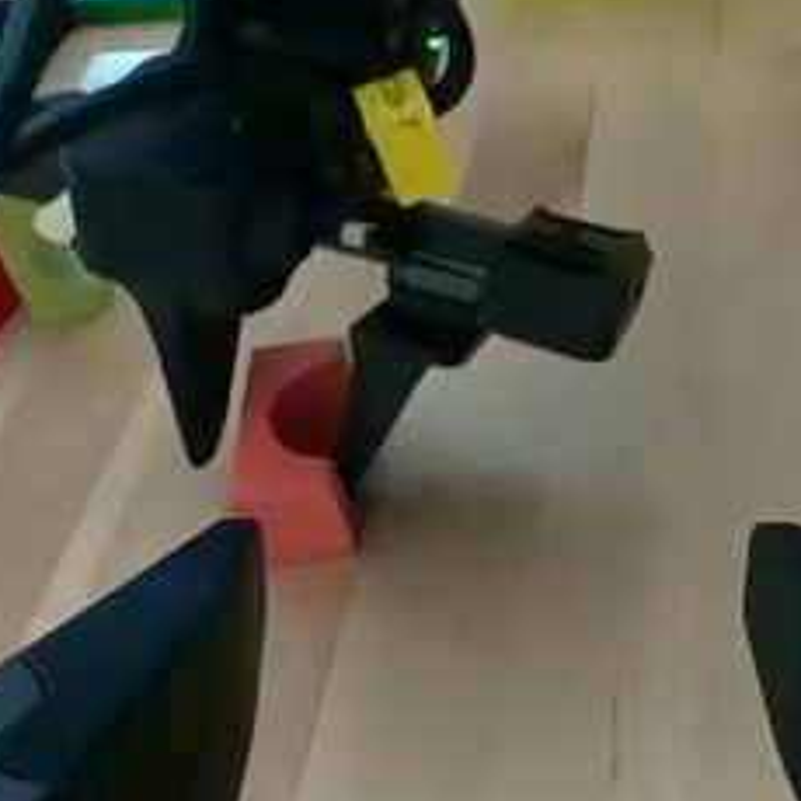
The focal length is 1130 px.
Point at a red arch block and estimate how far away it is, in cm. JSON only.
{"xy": [283, 485], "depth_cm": 30.8}
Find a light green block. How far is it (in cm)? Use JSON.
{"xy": [22, 242], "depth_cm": 39.9}
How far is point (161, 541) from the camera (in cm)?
33.9
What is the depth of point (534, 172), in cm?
43.4
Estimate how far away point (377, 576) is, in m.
0.314
